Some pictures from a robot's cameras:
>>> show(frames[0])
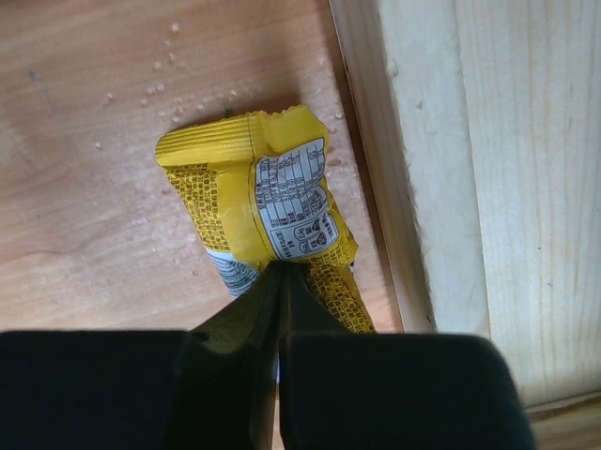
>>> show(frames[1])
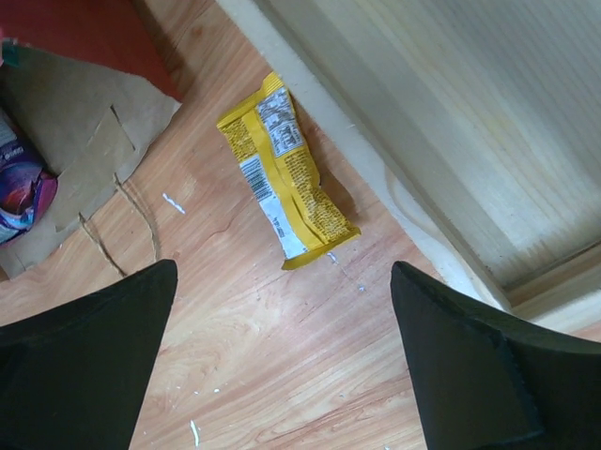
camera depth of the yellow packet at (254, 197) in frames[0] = 120 millimetres
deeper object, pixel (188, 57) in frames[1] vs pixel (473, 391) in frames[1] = Pixel (188, 57) in frames[1]
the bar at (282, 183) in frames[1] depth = 247 millimetres
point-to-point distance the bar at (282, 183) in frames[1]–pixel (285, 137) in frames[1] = 30 millimetres
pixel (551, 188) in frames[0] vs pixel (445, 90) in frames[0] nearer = Pixel (445, 90) in frames[0]
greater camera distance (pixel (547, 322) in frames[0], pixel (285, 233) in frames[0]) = Pixel (547, 322) in frames[0]
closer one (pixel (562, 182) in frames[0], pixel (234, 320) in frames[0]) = Pixel (234, 320) in frames[0]
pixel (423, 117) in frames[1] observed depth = 224 millimetres
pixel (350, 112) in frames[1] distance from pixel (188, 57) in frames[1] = 147 millimetres
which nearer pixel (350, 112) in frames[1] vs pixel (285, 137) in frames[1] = Pixel (350, 112) in frames[1]
